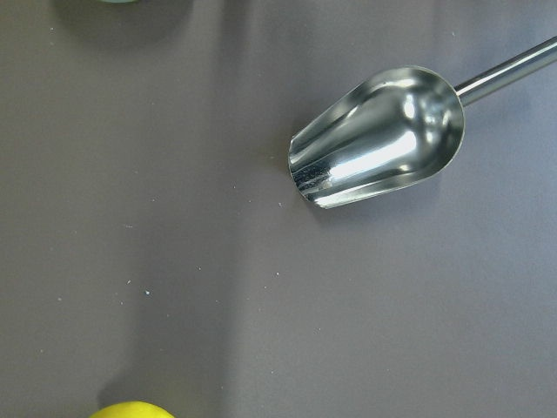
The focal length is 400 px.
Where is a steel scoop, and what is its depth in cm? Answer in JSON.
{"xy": [392, 134], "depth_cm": 34.1}
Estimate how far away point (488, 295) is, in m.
0.358
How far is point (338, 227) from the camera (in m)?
0.364
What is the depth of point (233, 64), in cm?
37.3
